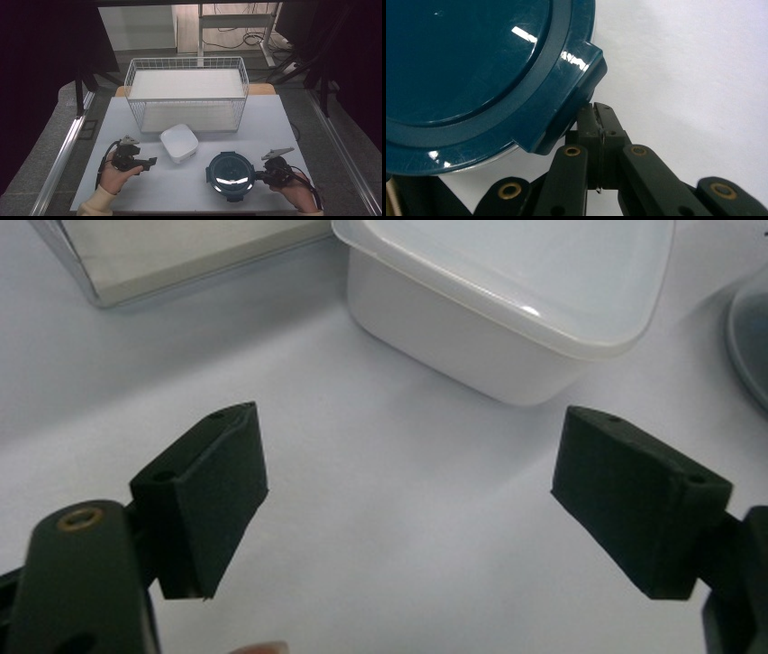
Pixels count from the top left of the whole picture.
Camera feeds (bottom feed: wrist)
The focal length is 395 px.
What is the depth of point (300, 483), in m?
0.17
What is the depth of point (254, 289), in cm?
19.6
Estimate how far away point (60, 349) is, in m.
0.17
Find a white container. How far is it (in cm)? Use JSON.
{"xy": [508, 302], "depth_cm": 13.7}
